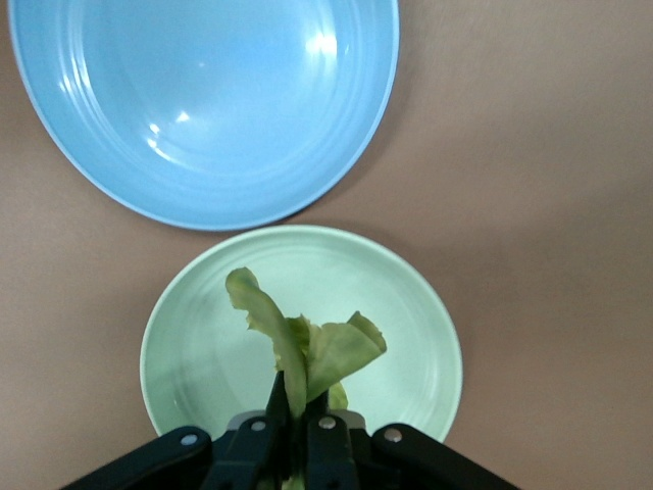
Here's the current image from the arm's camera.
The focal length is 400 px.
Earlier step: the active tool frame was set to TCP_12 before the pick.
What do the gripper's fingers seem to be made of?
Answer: They seem to be made of black plastic.
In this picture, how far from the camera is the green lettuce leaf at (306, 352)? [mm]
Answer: The range from the camera to the green lettuce leaf at (306, 352) is 143 mm.
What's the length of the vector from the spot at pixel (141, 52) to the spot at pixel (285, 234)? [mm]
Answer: The direct distance between the spot at pixel (141, 52) and the spot at pixel (285, 234) works out to 131 mm.
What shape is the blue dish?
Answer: The blue dish is round.
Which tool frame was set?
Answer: TCP_12
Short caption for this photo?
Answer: Gripper holding lettuce over a plate
